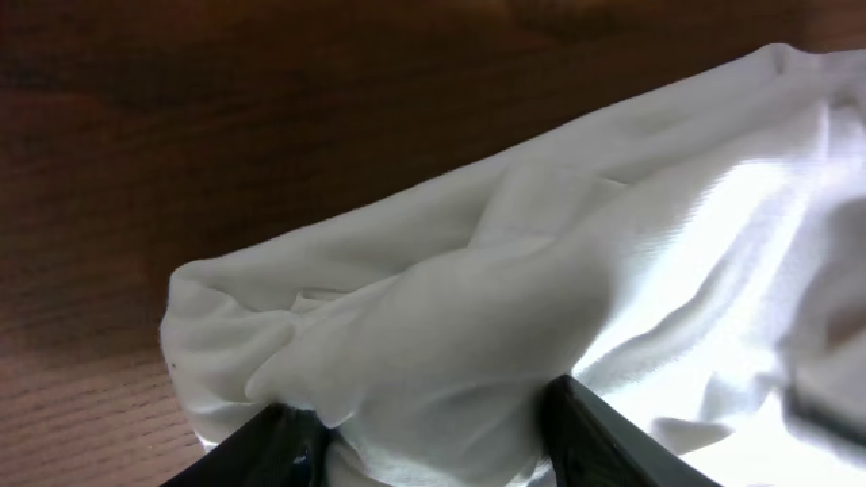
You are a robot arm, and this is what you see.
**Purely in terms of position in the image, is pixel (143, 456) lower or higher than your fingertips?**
In the image, pixel (143, 456) appears lower than the fingertips.

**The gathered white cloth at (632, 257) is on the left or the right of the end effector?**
Going by the photo, right.

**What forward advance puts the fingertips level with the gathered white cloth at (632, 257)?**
About 0.7 cm, forward only.

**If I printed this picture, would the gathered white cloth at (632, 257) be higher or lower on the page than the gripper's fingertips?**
In the picture, the gathered white cloth at (632, 257) appears higher than the gripper's fingertips.

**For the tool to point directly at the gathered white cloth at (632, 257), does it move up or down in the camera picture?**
Up in the wrist-cam view.

